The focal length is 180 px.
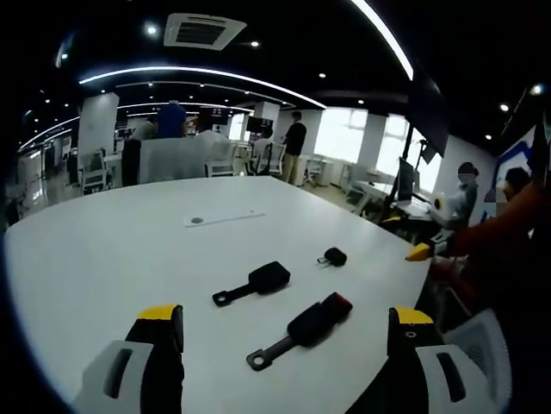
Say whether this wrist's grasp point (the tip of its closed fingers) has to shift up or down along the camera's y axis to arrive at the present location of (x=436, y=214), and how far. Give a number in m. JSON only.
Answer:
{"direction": "up", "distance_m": 0.071}

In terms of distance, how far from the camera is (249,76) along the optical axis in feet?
11.587

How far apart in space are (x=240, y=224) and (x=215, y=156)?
2.348 metres

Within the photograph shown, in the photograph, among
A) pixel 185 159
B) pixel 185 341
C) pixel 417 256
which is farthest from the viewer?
pixel 185 159

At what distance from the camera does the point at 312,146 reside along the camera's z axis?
5398mm

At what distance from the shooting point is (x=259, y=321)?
272mm

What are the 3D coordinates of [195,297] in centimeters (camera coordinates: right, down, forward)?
(-16.4, 14.2, 28.7)

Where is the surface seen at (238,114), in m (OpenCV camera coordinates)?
(-1.591, -3.713, 5.465)

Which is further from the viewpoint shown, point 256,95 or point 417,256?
point 256,95

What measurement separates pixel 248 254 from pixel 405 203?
922 millimetres

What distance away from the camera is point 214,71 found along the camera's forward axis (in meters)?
3.099

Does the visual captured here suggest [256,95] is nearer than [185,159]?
No

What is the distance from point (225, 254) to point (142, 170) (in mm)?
938

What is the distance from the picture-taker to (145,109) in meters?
4.128

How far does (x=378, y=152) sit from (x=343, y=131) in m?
1.259

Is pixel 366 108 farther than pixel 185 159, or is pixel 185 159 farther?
pixel 366 108

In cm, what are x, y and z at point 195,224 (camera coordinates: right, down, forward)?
(-27.7, 1.3, 52.4)

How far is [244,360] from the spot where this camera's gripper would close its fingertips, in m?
0.175

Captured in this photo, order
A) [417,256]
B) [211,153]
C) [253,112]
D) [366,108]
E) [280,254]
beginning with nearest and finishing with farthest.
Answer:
1. [417,256]
2. [280,254]
3. [211,153]
4. [366,108]
5. [253,112]

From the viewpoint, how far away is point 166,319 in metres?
0.072

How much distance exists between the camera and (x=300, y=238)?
1.826 feet

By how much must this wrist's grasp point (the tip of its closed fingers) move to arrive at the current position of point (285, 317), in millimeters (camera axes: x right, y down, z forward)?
(0, 112, 172)

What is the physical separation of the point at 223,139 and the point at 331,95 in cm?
330.5

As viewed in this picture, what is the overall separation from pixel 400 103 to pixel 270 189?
12.592 ft

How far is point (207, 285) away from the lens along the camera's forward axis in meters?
0.323

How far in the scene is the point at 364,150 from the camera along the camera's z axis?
408.1cm

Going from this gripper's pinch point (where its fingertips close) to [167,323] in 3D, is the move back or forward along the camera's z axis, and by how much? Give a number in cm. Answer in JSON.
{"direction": "back", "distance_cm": 4.7}
